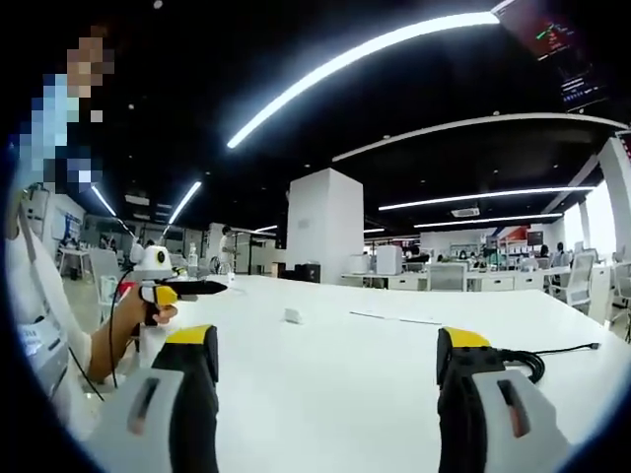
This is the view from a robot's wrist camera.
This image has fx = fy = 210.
the spot at x=169, y=198 distance from viewpoint	4.46 metres.
camera distance the spot at x=394, y=273 minus the spot at x=411, y=383	2.50 metres.
estimated depth of the spot at x=340, y=259	3.54 metres.
the spot at x=486, y=221 distance to camera	5.07 metres.
straight-line distance the spot at x=394, y=231 to the spot at x=411, y=383	5.57 metres.
the spot at x=394, y=231 camera depth	5.48 metres.
